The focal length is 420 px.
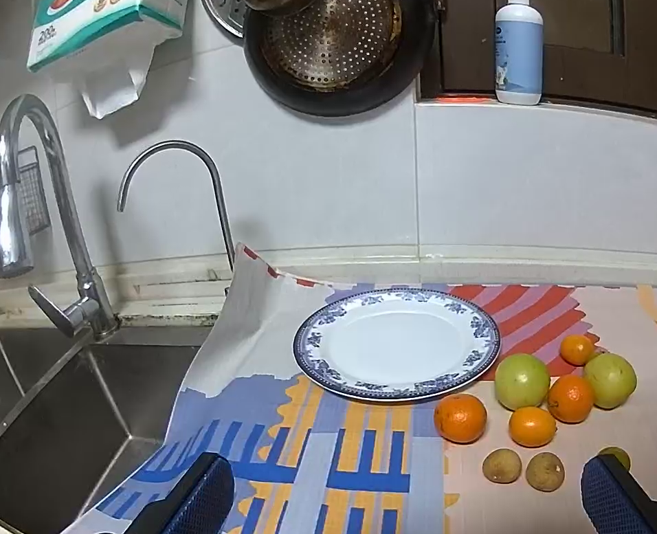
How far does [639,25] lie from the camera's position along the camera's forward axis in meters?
0.41

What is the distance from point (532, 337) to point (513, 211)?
172 mm

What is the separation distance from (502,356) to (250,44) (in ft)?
1.52

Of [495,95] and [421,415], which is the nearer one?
[421,415]

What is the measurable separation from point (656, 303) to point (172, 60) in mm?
752

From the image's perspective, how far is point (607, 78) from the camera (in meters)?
0.46

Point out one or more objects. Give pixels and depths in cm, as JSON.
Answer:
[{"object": "plate", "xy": [485, 343], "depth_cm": 40.6}]

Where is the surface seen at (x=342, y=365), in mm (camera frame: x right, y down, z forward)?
(13, 99, 419)

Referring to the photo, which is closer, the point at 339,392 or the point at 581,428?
the point at 581,428

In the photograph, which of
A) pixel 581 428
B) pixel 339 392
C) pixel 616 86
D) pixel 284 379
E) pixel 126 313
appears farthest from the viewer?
pixel 126 313

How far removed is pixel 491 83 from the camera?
0.51m

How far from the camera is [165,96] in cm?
54.7

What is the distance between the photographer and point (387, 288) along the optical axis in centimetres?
55.1

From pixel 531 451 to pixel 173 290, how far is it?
0.56 metres

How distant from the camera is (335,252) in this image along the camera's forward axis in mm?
583

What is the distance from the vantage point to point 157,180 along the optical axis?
603 millimetres

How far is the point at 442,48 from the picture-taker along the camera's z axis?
506 millimetres

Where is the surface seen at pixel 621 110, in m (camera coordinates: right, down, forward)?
(0.393, -0.244, 0.463)
